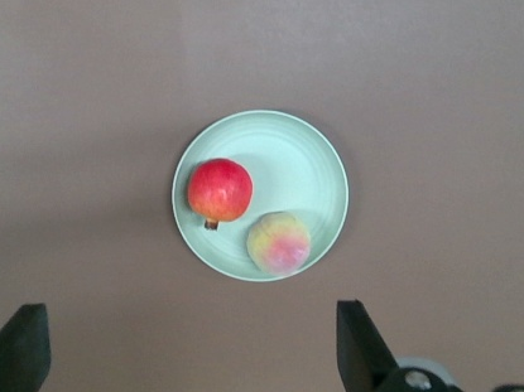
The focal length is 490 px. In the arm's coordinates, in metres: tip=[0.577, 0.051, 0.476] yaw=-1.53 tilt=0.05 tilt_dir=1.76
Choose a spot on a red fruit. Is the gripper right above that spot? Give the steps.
Red fruit: at (220, 187)
Where the gripper would land: (230, 134)
Error right in the picture ≈ -0.011 m
Error up in the picture ≈ -0.053 m
Picture right, in the arm's axes = (cos(yaw), sin(yaw)) = (cos(-1.53), sin(-1.53)) = (0.041, -0.999)
Picture up, in the arm's axes = (-sin(yaw), cos(yaw)) = (0.999, 0.041)
Move = error right × picture right + error up × picture up = -0.011 × (0.041, -0.999) + (-0.053) × (0.999, 0.041) = (-0.053, 0.009) m
New position = tip + move = (0.577, 0.051) + (-0.053, 0.009) = (0.524, 0.060) m
Length of the move = √((-0.053)² + 0.009²) = 0.054 m
Lined up (within 0.02 m)? 0.054 ≥ 0.02, so no
